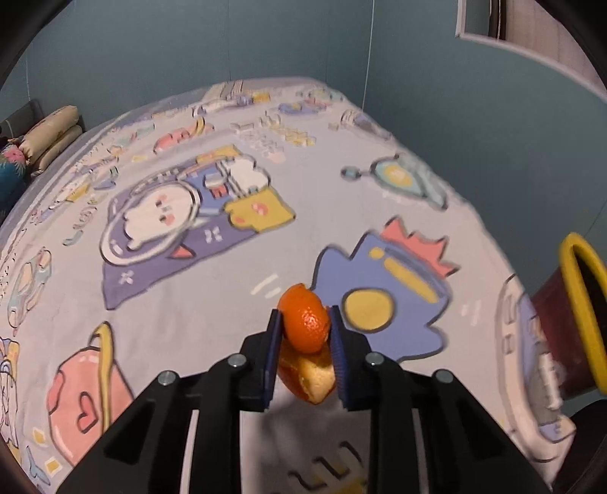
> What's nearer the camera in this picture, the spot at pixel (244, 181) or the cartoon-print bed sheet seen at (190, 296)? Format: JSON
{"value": "cartoon-print bed sheet seen at (190, 296)"}
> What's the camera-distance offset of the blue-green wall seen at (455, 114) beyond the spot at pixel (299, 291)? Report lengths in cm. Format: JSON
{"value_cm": 45.9}
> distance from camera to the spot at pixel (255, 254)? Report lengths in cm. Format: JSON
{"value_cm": 22.7}
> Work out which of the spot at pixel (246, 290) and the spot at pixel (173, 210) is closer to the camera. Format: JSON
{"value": "spot at pixel (246, 290)"}
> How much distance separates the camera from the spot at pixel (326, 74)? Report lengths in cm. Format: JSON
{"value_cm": 112.8}
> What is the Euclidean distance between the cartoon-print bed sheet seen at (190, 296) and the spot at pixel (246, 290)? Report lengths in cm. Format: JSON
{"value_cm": 5.5}
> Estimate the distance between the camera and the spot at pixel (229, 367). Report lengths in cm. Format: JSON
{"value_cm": 7.2}
